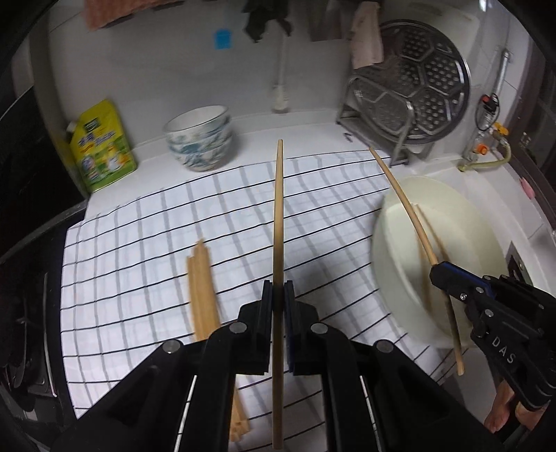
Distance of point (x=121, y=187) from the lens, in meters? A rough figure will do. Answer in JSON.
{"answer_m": 0.35}
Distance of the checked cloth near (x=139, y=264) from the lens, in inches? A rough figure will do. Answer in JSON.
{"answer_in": 10}
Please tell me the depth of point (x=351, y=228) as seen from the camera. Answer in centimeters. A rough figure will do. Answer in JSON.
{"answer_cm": 32}
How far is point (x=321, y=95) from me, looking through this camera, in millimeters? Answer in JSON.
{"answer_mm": 464}
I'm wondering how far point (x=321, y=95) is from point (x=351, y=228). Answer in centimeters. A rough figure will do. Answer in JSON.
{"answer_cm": 38}
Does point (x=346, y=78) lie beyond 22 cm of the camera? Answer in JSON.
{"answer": true}
